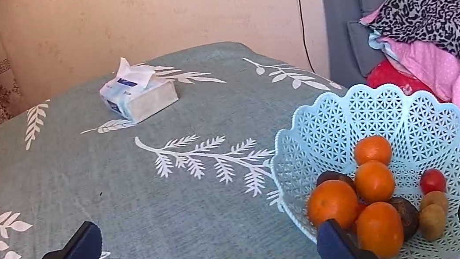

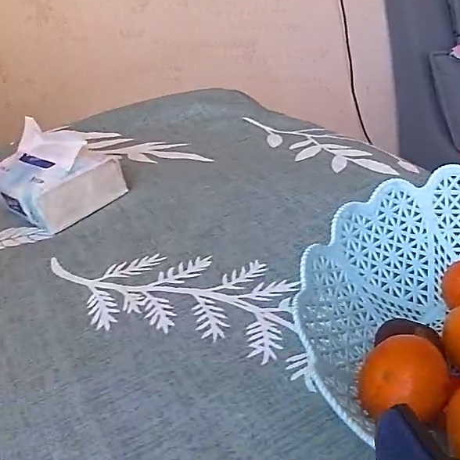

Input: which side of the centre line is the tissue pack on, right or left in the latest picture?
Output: left
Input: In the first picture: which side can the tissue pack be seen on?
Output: left
